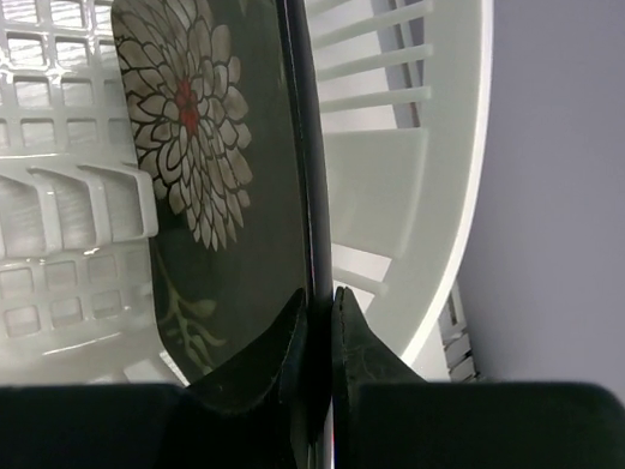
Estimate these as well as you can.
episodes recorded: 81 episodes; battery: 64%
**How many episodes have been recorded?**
81 episodes have been recorded.

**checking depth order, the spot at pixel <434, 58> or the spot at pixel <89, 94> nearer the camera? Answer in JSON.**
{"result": "spot at pixel <434, 58>"}

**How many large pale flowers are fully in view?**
One

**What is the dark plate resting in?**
A white plastic rack

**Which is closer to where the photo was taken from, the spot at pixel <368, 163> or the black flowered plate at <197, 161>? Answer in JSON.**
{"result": "black flowered plate at <197, 161>"}

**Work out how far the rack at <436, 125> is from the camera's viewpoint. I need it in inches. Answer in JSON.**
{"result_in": 9.7}

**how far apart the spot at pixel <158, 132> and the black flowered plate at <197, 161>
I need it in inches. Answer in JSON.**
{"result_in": 2.0}

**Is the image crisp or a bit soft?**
A bit soft

